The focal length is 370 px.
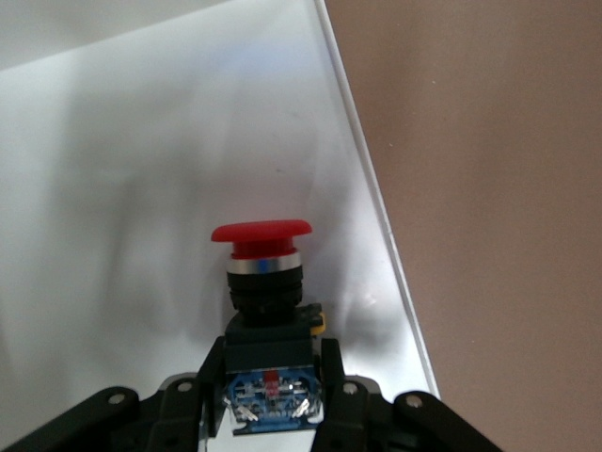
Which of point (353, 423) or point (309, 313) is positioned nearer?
point (353, 423)

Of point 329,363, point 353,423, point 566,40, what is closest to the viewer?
point 353,423

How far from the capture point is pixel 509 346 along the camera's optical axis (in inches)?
6.56

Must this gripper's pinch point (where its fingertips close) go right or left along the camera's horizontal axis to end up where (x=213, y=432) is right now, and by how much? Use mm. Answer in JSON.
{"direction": "left", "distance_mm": 20}

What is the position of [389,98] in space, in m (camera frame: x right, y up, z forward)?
(0.039, 0.059, 0.165)

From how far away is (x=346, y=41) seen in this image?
0.16 m

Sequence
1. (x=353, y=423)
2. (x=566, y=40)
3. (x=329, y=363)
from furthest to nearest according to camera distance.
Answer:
(x=566, y=40) → (x=329, y=363) → (x=353, y=423)

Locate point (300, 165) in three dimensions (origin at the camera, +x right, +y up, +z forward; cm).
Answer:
(-0.1, 2.8, 16.5)

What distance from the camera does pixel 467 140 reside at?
0.540 ft

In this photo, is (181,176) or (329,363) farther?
(181,176)

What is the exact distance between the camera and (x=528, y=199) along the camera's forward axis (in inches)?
6.48

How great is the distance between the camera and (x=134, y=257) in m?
0.17

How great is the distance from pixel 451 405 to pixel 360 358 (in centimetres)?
4.8

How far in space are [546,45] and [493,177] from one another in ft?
0.21

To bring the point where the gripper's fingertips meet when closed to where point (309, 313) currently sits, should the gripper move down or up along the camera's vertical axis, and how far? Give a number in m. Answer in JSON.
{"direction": "up", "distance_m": 0.026}

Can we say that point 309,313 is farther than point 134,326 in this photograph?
No

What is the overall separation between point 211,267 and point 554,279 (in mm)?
157

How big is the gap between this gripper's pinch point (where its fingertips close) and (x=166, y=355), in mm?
54

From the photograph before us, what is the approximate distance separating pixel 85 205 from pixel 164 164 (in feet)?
0.14

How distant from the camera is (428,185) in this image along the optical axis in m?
0.17

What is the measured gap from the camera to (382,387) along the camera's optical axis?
0.549 feet

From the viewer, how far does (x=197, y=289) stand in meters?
0.17

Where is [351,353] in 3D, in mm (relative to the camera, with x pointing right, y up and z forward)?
(22, -58, 167)

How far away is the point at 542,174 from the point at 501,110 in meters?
0.03

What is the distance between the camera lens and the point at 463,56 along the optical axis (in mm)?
164

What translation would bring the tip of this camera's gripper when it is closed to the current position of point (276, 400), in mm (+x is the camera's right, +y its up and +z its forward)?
(1, -5, -29)
